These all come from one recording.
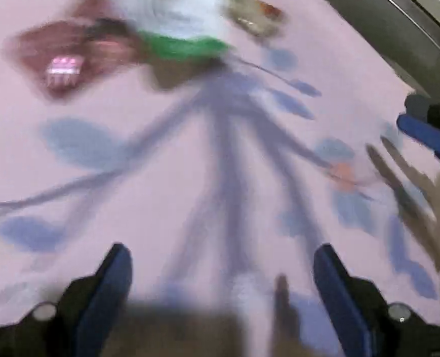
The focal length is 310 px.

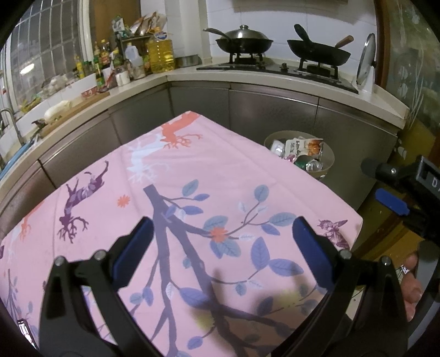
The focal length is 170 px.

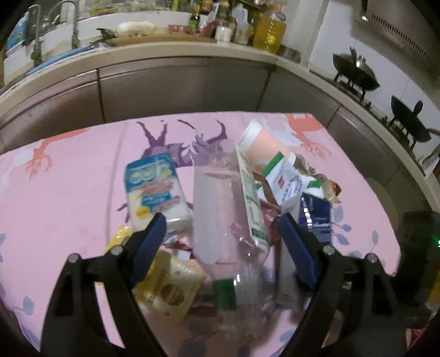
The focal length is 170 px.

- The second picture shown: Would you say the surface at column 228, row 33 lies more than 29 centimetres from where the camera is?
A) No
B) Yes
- B
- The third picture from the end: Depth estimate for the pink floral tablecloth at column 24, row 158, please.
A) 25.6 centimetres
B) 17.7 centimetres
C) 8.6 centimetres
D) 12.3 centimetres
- D
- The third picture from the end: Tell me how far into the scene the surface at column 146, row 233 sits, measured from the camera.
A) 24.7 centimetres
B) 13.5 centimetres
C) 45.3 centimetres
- B
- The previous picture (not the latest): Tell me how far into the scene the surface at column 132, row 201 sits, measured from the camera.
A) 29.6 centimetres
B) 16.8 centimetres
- A
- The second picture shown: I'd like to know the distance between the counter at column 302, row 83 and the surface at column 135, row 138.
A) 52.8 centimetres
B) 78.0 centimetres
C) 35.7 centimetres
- B
